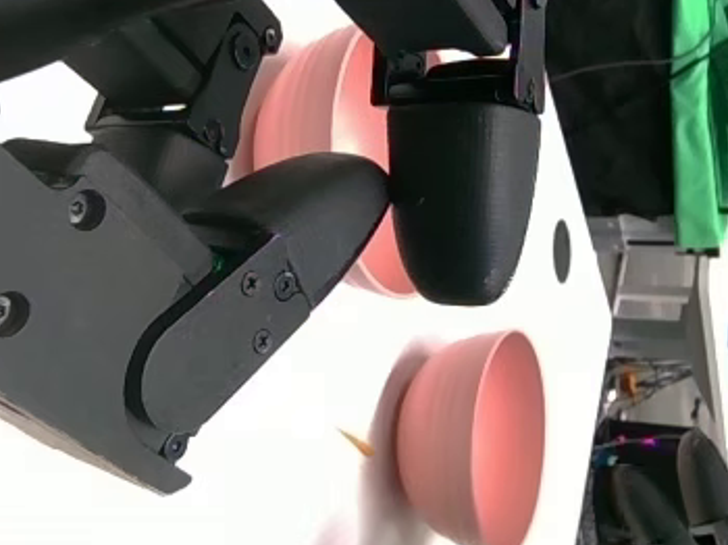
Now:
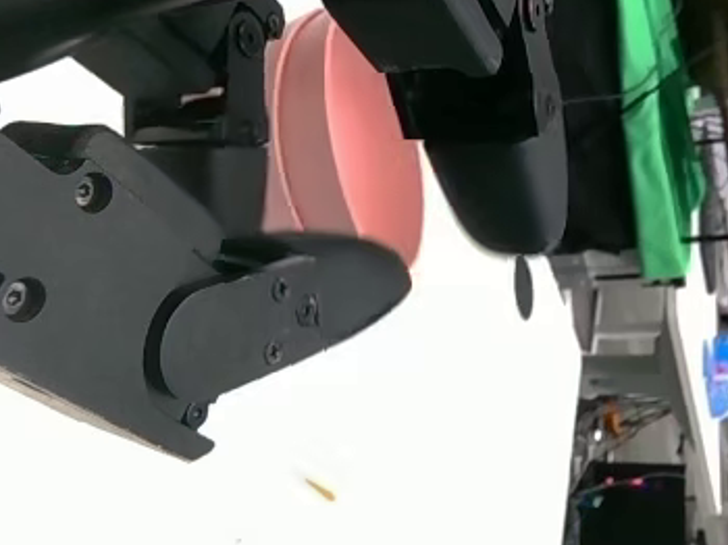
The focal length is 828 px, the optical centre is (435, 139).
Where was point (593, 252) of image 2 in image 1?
[628, 217]
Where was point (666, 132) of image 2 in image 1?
[713, 100]
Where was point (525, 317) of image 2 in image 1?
[561, 279]
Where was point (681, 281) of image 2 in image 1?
[715, 251]
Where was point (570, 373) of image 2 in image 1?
[600, 337]
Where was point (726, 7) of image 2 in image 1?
out of view
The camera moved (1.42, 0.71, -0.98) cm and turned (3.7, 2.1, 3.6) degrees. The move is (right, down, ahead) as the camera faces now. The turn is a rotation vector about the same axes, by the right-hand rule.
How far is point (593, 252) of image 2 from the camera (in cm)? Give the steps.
Match in image 1: (628, 217)
Lens distortion: small
Without the rotation = (628, 217) rotated by (-3.7, -2.1, -3.6) degrees = (604, 259)
Parallax in x = 604 - 593 = 11 px
Pixels from centre = 604 - 435 = 169 px
Depth = (focal length × move right - pixels from centre × move ahead) / parallax = (828 × 1.42 - 169 × (-0.98)) / 11 = (1175.76 - (-165.62)) / 11 = 1341.38 / 11 = 121.9 cm
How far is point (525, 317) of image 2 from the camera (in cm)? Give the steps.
Match in image 1: (561, 279)
Lens distortion: small
Without the rotation = (561, 279) rotated by (-3.7, -2.1, -3.6) degrees = (542, 326)
Parallax in x = 542 - 525 = 17 px
Pixels from centre = 542 - 435 = 107 px
Depth = (focal length × move right - pixels from centre × move ahead) / parallax = (828 × 1.42 - 107 × (-0.98)) / 17 = (1175.76 - (-104.86)) / 17 = 1280.62 / 17 = 75.3 cm
